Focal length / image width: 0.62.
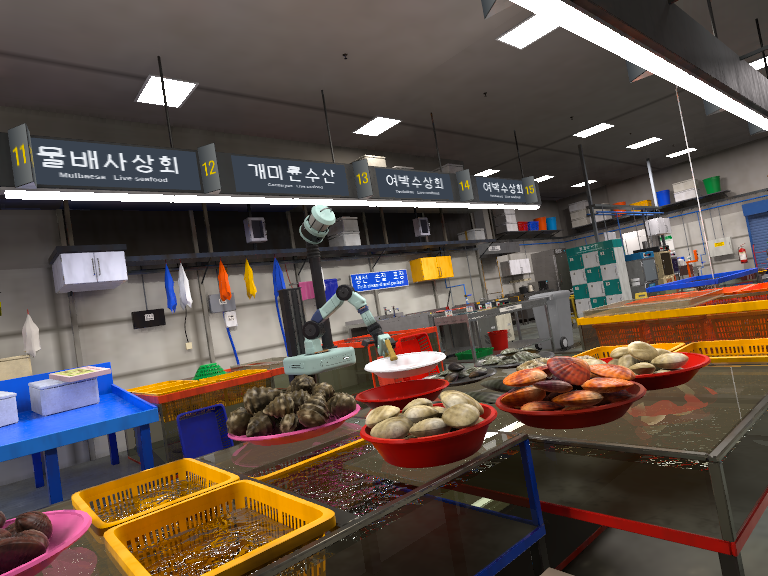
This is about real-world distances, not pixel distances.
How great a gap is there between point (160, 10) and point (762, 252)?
14.291m

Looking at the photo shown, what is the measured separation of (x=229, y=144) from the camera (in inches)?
257.57

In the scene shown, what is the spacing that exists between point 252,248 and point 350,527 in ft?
20.007

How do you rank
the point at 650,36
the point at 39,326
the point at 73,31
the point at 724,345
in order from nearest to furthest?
the point at 724,345 → the point at 650,36 → the point at 73,31 → the point at 39,326

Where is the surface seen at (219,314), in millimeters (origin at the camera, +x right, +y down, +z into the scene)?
(-2082, 335, 6124)

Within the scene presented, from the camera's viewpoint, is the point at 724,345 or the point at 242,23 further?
the point at 242,23

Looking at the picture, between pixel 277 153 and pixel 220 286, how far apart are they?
90.48 inches

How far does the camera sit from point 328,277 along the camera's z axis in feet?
23.869

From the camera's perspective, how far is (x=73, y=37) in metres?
4.101

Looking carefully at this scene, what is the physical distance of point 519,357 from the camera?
2.156 meters

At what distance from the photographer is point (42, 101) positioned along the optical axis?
501.1cm

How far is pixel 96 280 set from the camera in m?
4.733

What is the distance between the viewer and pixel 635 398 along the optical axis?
1.092m

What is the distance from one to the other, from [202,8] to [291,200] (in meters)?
1.893

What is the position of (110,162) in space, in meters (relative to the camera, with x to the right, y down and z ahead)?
(-2.308, -1.059, 4.083)

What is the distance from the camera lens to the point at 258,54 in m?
4.810

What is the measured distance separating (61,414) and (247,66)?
372.0 centimetres

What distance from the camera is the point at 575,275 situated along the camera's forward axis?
32.466 feet

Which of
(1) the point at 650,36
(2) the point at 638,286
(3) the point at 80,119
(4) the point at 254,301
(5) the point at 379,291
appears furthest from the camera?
(2) the point at 638,286

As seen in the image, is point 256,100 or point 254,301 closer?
point 256,100

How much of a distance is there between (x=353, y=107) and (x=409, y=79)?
35.43 inches

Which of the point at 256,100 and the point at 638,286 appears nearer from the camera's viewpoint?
the point at 256,100

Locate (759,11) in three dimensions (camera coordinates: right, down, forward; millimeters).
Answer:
(4371, -3219, 5632)
